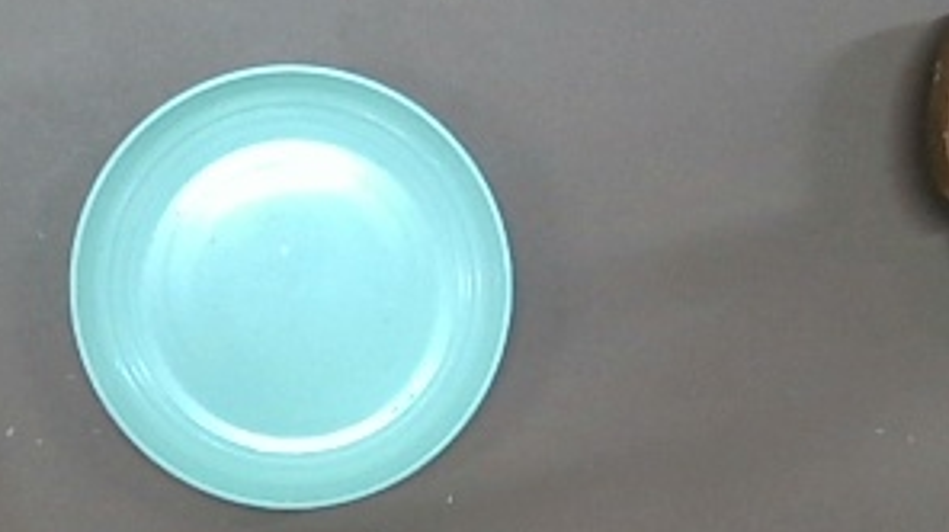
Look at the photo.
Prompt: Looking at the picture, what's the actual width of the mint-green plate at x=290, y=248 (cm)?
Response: About 19.9 cm.

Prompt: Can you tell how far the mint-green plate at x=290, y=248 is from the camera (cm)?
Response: About 57.5 cm.

